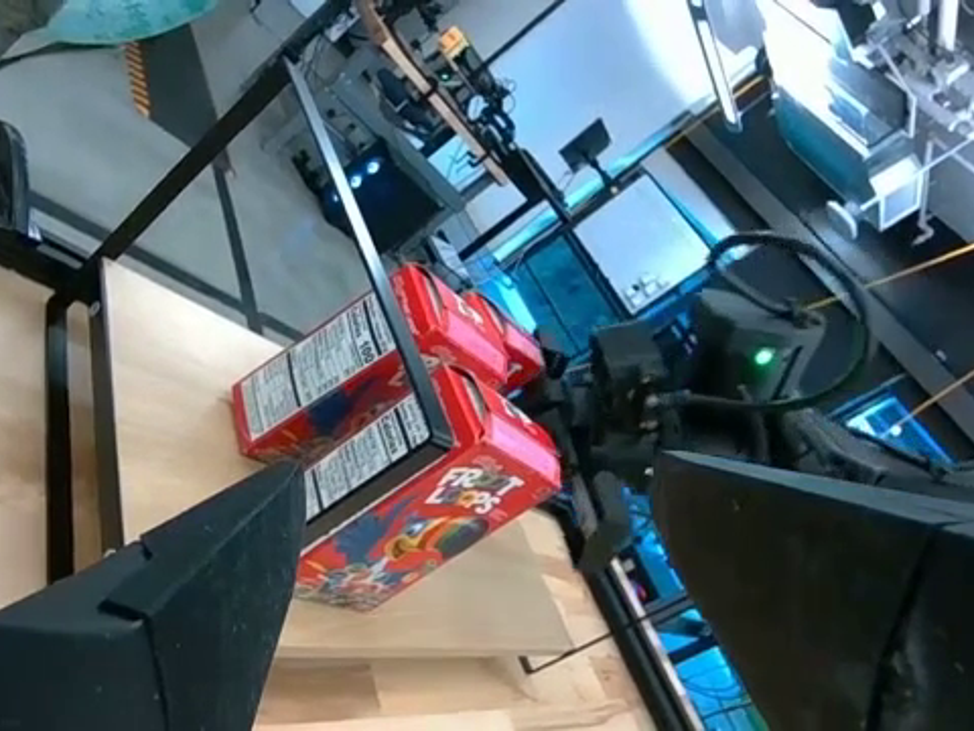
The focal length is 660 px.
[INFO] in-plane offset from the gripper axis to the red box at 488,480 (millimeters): 19 to the right, 76 down
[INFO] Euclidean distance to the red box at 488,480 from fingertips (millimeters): 157
